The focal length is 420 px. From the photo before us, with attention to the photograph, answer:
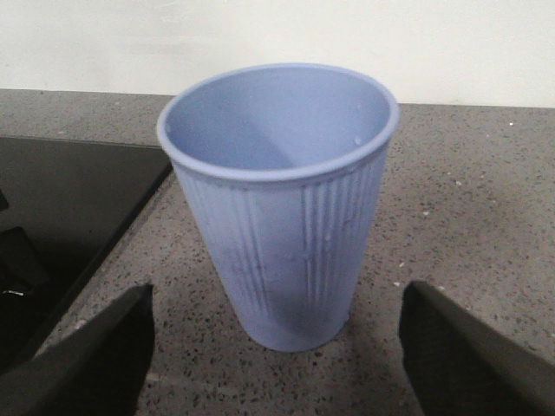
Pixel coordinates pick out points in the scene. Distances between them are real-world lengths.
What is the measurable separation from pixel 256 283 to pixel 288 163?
62 mm

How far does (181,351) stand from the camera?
0.197 metres

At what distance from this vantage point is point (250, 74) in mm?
179

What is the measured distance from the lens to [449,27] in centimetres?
34.0

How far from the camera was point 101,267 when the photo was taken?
9.62 inches

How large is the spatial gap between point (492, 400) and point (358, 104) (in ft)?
0.380

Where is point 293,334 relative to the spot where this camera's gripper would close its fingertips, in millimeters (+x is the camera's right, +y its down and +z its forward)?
(5, 25, 62)

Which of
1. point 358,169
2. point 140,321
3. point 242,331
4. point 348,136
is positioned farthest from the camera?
point 242,331

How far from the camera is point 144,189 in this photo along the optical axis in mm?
290

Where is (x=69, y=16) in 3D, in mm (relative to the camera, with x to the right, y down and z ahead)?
(-198, -172, 402)

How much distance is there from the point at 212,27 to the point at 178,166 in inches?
11.36

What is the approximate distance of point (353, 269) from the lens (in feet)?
0.546

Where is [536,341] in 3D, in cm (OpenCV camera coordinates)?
(11.4, 6.3, 19.1)

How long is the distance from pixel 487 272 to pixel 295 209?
0.145 metres

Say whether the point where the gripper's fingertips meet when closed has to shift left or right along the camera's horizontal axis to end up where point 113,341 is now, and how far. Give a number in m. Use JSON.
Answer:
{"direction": "left", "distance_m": 0.035}

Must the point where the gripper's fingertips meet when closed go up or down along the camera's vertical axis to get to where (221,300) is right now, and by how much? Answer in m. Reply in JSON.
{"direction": "down", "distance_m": 0.020}

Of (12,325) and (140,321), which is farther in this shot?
(12,325)

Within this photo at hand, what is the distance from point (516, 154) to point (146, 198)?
0.262 m

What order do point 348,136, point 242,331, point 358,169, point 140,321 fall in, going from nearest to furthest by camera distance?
point 140,321
point 358,169
point 348,136
point 242,331

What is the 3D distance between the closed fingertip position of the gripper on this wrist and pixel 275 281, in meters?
0.035

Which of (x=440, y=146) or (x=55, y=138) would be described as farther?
(x=55, y=138)

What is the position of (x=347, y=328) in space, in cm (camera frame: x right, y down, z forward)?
(3.2, 6.1, 20.2)

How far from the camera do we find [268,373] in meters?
0.186

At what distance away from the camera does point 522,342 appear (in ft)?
0.624

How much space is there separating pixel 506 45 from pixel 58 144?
1.211 feet

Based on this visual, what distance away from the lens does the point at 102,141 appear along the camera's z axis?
362 millimetres
